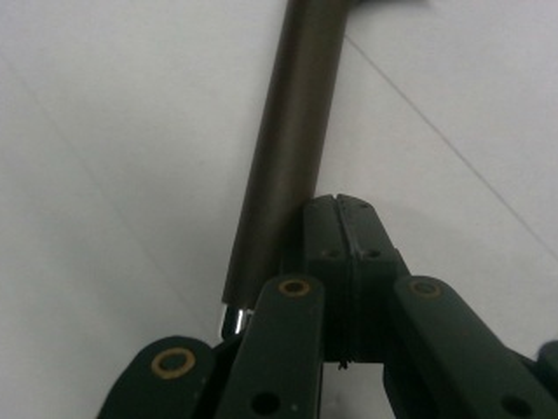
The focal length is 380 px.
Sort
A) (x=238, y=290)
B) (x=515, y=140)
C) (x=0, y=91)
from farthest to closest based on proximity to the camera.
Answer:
1. (x=0, y=91)
2. (x=515, y=140)
3. (x=238, y=290)

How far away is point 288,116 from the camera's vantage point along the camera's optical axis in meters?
0.091

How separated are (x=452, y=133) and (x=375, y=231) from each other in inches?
2.05

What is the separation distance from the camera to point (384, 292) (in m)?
0.074

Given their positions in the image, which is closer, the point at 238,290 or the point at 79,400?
the point at 238,290

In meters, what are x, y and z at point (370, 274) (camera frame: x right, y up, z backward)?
(0.018, -0.013, -0.073)

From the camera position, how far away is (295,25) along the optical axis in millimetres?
94

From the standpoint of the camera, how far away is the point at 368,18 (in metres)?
0.121

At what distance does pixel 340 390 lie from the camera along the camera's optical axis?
0.109m

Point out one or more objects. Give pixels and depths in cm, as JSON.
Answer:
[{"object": "brush handle", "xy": [290, 149], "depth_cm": 9.1}]

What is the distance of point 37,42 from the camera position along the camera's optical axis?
13.7cm

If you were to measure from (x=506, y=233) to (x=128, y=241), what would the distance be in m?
0.116

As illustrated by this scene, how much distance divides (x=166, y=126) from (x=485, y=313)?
0.373 ft

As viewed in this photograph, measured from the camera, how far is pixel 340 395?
10.9 cm

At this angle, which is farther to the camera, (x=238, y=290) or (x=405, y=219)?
(x=405, y=219)

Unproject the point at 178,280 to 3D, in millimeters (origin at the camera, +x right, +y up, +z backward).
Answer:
(-31, -22, -120)

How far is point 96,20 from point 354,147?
100 millimetres

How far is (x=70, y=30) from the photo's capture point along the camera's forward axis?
0.136 metres
